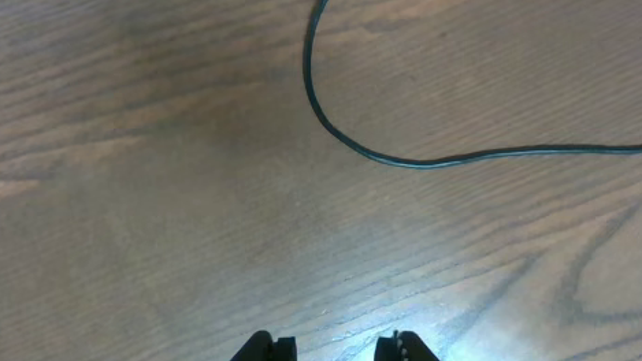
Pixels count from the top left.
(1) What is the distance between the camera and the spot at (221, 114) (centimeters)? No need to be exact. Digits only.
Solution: 30
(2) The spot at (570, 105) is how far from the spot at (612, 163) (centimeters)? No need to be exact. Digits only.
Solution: 5
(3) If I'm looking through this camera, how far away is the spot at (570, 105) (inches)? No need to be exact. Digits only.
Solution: 12
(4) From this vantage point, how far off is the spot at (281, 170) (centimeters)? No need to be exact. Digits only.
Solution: 30
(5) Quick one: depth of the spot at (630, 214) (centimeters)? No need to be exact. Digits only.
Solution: 30
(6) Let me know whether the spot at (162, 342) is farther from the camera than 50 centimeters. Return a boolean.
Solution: false
